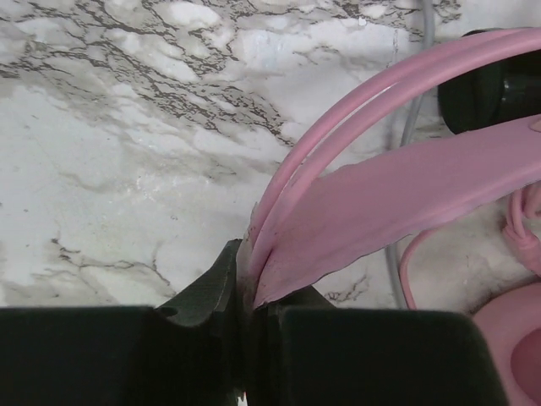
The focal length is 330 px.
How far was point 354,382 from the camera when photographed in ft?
0.095

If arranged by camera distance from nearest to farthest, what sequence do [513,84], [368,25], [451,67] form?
1. [451,67]
2. [513,84]
3. [368,25]

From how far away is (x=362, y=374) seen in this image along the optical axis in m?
0.029

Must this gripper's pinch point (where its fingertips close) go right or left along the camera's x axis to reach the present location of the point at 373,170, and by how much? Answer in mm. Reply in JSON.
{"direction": "right", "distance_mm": 37}

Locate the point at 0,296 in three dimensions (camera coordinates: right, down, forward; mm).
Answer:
(-155, 51, 186)

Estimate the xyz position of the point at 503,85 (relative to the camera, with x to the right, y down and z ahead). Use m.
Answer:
(0.082, -0.043, 0.116)

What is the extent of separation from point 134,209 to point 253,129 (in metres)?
0.074

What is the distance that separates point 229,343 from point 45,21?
157mm

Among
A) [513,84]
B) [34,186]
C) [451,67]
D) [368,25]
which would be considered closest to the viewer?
[451,67]

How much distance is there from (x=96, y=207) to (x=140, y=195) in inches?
0.96

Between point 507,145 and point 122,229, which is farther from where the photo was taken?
point 122,229

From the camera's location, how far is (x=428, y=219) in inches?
3.25

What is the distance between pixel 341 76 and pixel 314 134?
0.067 meters

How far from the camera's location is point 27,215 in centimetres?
17.0

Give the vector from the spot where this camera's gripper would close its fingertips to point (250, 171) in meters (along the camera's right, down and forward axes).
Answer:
(-0.005, -0.037, 0.016)

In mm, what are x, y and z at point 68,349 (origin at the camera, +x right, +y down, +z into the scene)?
(-19, 13, 31)

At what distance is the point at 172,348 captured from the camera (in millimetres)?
42

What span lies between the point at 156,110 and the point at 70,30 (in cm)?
4.7

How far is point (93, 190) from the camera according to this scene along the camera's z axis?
16.6 centimetres

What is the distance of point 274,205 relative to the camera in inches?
3.71

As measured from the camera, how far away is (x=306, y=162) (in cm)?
9.1

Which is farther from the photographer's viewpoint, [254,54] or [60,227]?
[60,227]

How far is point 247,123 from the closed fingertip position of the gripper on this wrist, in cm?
5.9

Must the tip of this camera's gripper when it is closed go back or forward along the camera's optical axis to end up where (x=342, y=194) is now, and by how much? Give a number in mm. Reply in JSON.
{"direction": "back", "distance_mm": 52}

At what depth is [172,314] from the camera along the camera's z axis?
0.222 feet

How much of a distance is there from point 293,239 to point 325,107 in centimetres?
8.5

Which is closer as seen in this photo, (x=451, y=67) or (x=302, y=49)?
(x=451, y=67)
